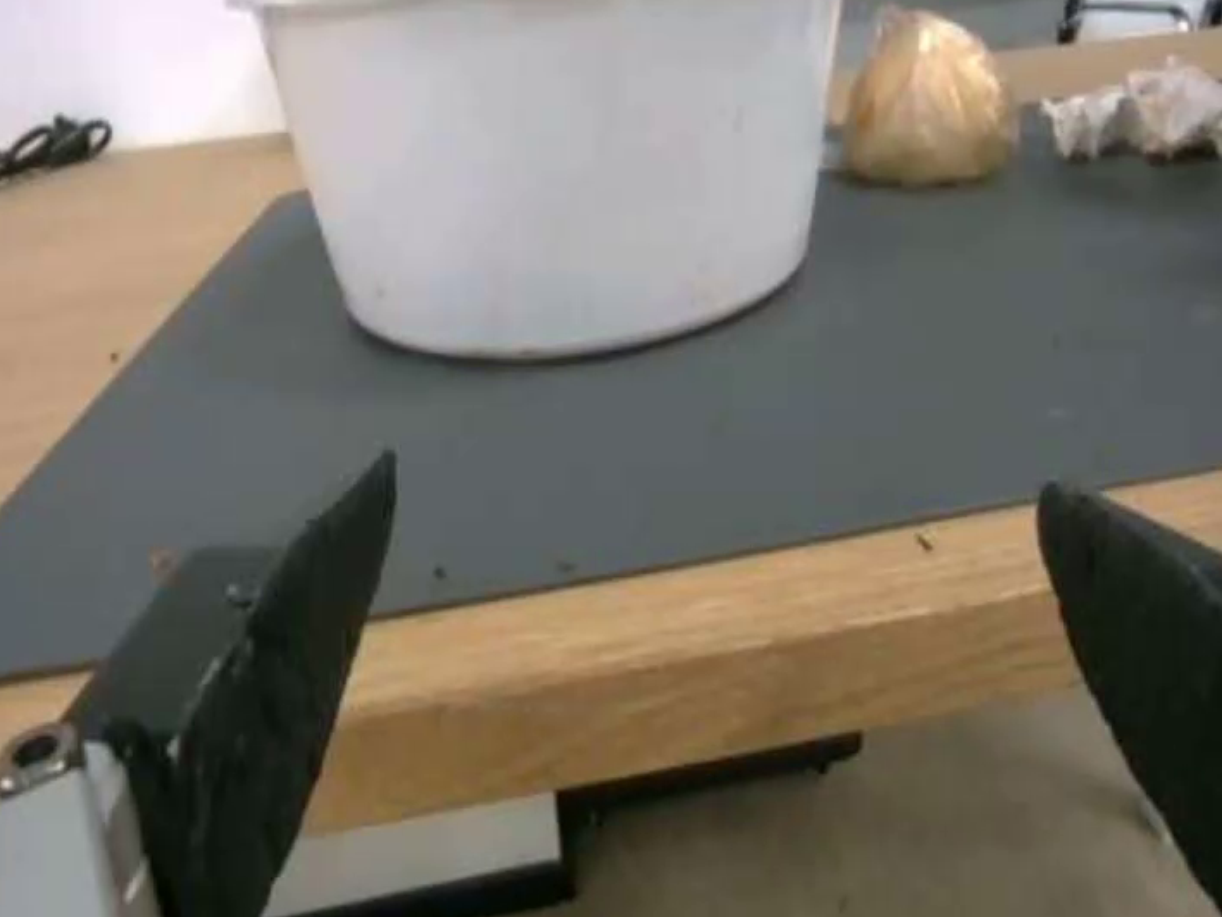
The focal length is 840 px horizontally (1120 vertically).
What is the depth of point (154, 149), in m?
0.733
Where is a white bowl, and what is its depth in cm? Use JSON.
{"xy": [561, 145], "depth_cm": 25.0}
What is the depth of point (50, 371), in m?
0.327
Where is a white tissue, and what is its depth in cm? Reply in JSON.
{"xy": [1176, 111], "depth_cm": 41.6}
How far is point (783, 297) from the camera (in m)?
0.318
